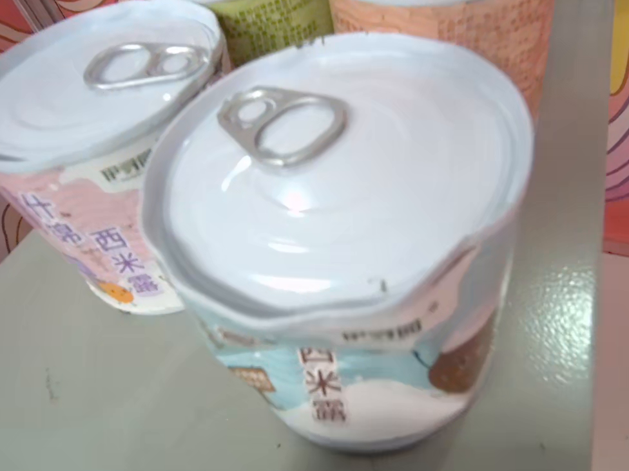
Which is at less depth: point x=140, y=47 or point x=397, y=53?
Point x=397, y=53
Distance between point x=523, y=36 and point x=140, y=47 please
[centimetres]
11.0 cm
Depth-wise, which is further back, point x=523, y=36 or point x=441, y=150?
Point x=523, y=36
Which of point x=241, y=174 and point x=142, y=441 is the camera farther from?
Point x=142, y=441
